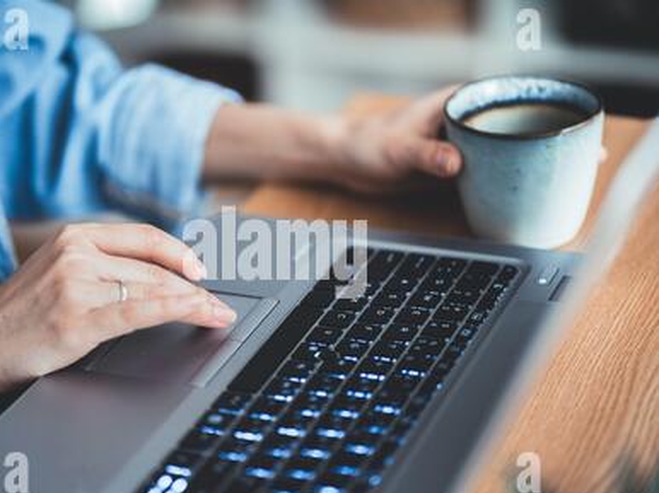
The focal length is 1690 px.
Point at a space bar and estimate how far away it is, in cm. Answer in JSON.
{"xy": [275, 350], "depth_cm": 83.2}
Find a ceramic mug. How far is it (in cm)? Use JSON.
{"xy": [526, 156], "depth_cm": 88.8}
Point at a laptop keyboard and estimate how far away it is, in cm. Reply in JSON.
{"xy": [332, 393], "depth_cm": 79.2}
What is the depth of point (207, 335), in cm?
85.4
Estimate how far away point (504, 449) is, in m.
0.768
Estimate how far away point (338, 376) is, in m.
0.804
